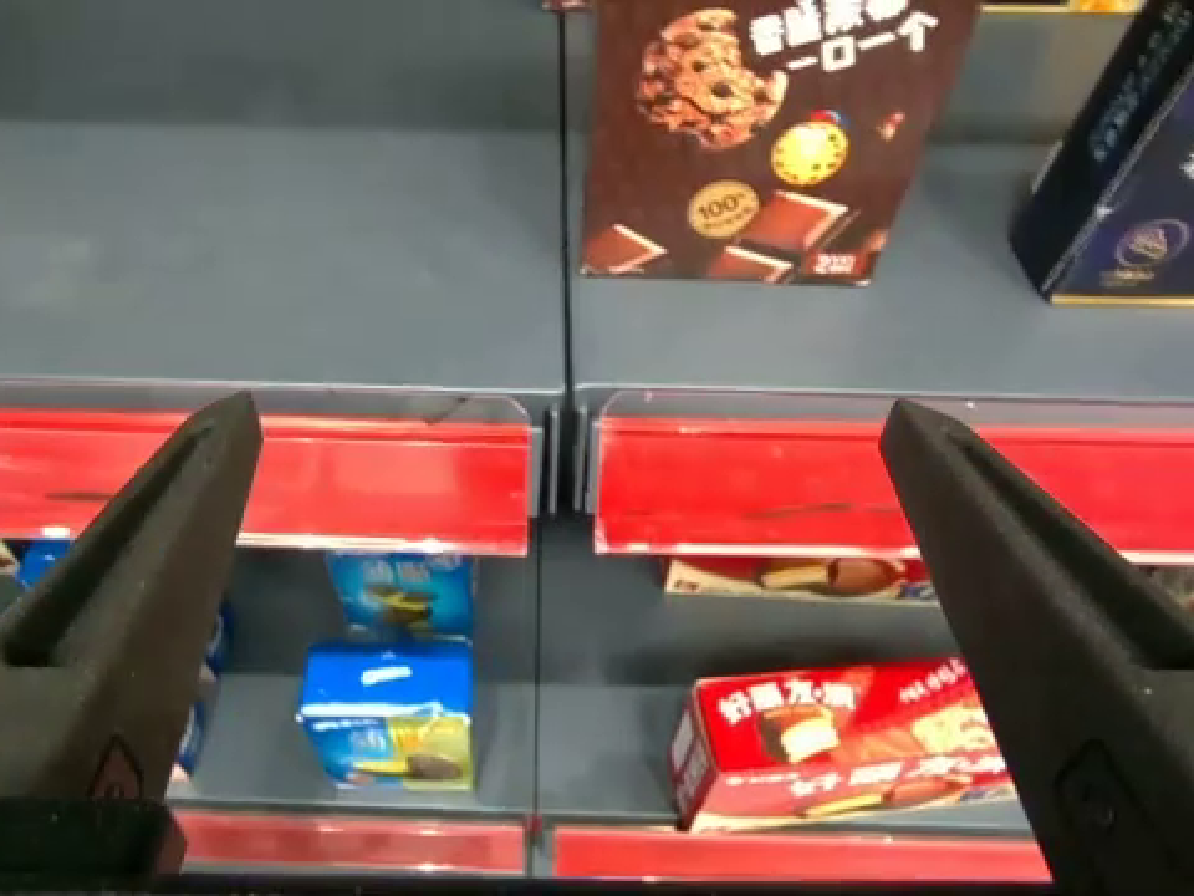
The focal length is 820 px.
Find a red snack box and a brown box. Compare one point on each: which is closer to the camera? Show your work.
Red snack box: pixel (807, 745), depth ≈ 43.9 cm
Brown box: pixel (767, 98), depth ≈ 18.9 cm
Comparison: 18.9 < 43.9
Answer: brown box
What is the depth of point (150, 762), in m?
0.085
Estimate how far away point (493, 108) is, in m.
0.290
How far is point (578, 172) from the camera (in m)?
0.264
